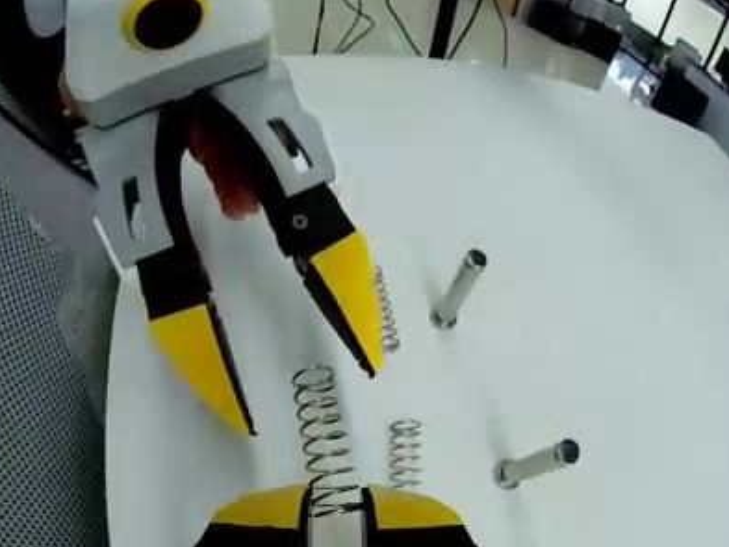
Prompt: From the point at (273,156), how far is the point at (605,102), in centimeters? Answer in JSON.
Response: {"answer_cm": 66.7}

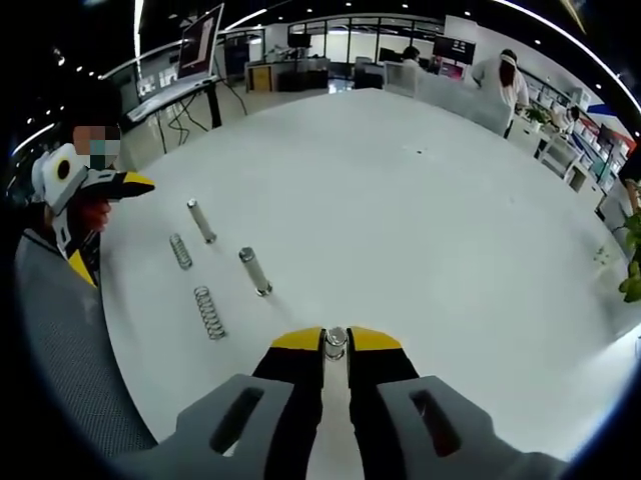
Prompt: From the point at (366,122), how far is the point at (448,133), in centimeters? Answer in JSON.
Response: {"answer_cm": 26.0}

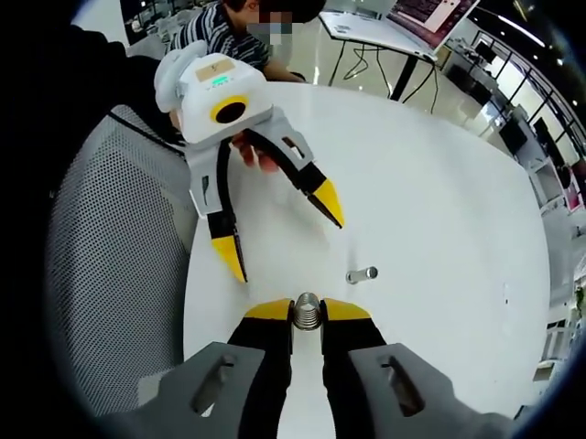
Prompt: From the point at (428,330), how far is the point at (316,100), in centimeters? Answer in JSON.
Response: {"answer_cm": 44.8}

